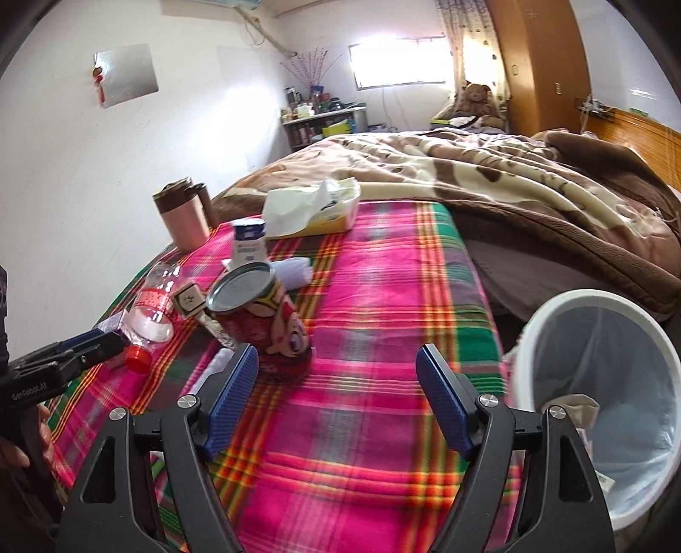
> Compute the depth of the spot at pixel x=182, y=406 in camera coordinates.
Roughly 0.07 meters
> How far off is the spot at pixel x=266, y=101 from whoever took this picture?
Roughly 1.89 meters
> Estimate how far from the lens the spot at pixel x=158, y=423 is.
Roughly 0.06 meters
> Measure the spot at pixel x=546, y=243 to the spot at pixel x=158, y=423, straight line.
Roughly 0.54 meters
> Depth of the spot at pixel x=320, y=297 from the viewer?
Roughly 0.27 meters
> i need the depth for the spot at pixel x=546, y=243
Roughly 0.35 meters
> The spot at pixel x=457, y=336 and the spot at pixel x=542, y=237: which one is nearer to the camera?
The spot at pixel x=457, y=336
